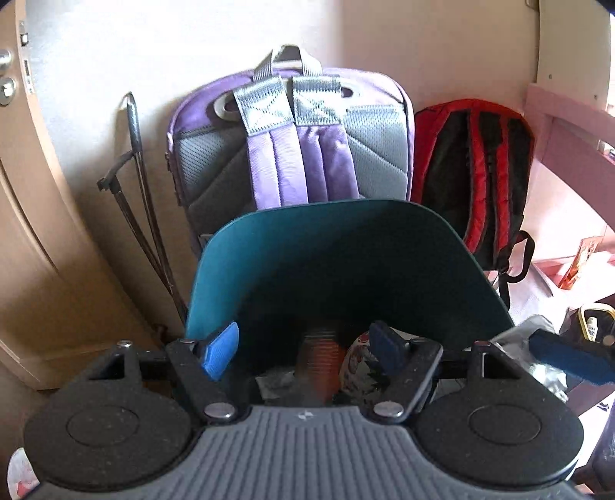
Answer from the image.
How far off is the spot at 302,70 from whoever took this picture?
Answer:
238 millimetres
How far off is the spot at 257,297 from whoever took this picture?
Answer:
321 millimetres
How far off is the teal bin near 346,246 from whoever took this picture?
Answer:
310 millimetres
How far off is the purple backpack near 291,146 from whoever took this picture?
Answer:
274 millimetres
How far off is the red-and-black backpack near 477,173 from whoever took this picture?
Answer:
416 millimetres
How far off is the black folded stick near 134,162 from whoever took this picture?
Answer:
447 millimetres
